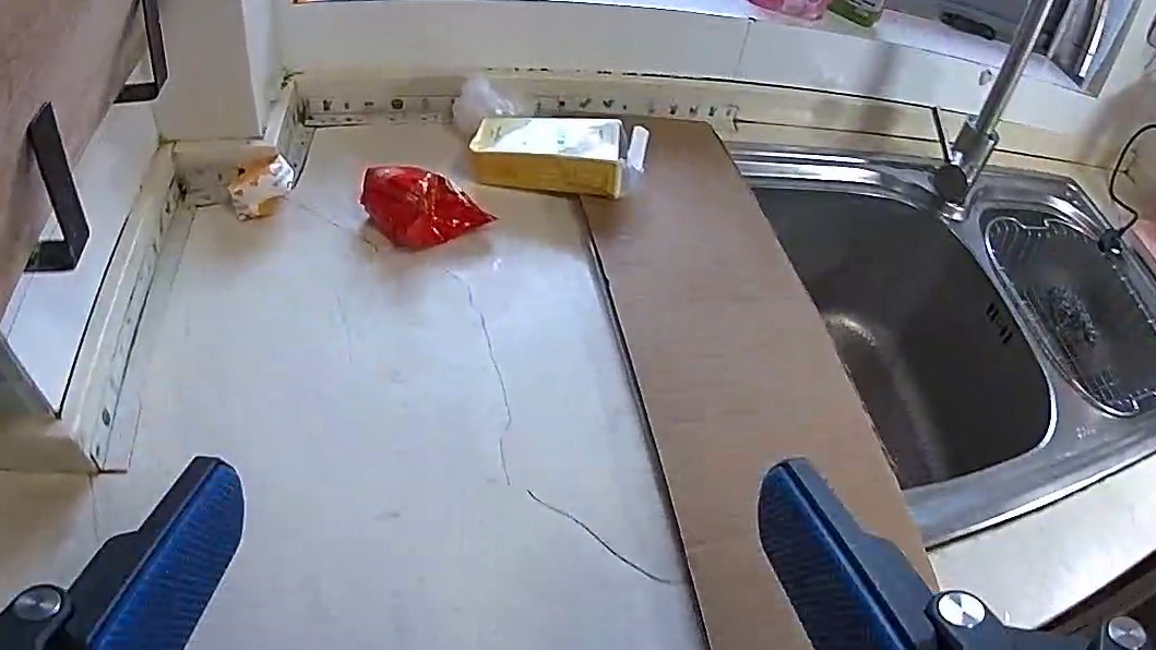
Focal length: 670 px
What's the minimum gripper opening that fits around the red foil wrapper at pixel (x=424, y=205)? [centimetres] 5.9 cm
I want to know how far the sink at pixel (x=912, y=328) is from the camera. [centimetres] 67.2 cm
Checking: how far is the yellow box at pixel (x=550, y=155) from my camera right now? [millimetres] 509 mm
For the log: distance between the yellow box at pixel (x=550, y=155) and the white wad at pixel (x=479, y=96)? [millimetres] 100 mm
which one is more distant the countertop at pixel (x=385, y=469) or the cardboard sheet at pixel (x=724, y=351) The cardboard sheet
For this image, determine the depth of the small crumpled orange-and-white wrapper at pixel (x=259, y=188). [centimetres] 47.4 cm
